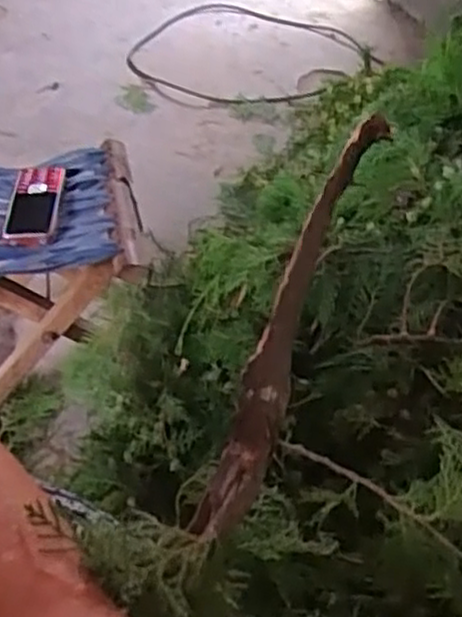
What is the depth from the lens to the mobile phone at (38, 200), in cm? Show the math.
Edges: (42, 166), (25, 244)
True size across the line of sight: about 9.2 cm
Apparent size = sqrt((42 - 25)^2 + (244 - 166)^2) = 80 px
Focal length: about 720 px
Distance from the camera = focal length * true size / apparent size = 720 * 9.2 / 80 = 82.8 cm
